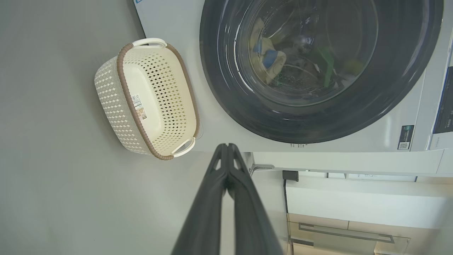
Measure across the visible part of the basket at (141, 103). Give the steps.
True size ≈ 24.1 cm
Endpoints: (106, 116), (191, 87)
Size in pixels = √((191 − 106)² + (116 − 87)²) = 90 px
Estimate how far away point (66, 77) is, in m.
0.357
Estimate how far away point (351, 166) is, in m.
1.195
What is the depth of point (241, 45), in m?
0.442
